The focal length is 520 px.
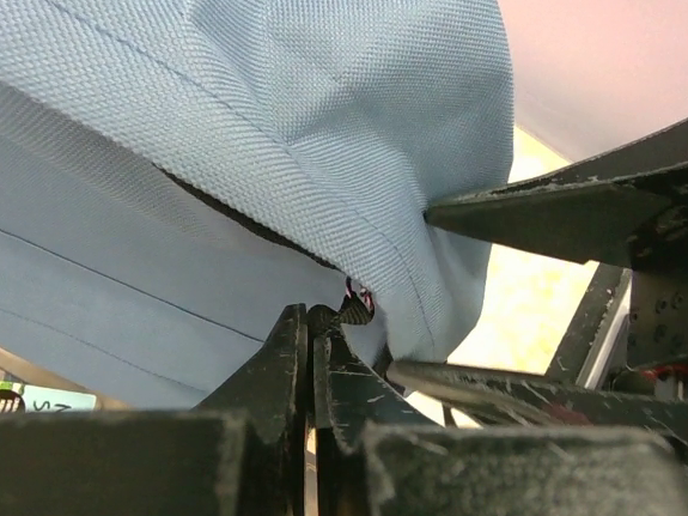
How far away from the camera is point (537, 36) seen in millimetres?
651

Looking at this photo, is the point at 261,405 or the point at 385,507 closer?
the point at 385,507

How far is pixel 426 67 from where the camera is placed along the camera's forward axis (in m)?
0.134

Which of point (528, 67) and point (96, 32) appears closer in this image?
point (96, 32)

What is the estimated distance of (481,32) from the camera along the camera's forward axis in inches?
5.42

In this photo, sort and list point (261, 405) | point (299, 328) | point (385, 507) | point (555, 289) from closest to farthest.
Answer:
point (385, 507) < point (261, 405) < point (299, 328) < point (555, 289)

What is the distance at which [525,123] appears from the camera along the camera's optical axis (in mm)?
680

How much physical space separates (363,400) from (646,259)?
0.473ft

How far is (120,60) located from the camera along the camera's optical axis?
84mm

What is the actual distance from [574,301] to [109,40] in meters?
0.569

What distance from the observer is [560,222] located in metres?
0.173

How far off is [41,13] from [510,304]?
0.521 metres

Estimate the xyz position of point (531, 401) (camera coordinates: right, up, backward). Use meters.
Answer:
(0.050, -0.038, -0.140)

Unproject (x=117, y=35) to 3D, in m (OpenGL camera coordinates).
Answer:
(-0.038, 0.038, -0.084)

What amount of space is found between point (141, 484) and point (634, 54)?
0.714 metres

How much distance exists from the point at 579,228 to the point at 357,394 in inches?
4.74

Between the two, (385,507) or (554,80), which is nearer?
(385,507)

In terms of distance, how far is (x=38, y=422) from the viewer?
3.2 cm

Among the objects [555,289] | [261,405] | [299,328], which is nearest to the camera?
[261,405]

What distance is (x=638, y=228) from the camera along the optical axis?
0.551 ft

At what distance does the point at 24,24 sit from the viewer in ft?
0.255

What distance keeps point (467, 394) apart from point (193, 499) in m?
0.138

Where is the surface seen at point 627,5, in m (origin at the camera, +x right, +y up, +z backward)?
(0.308, 0.275, -0.578)
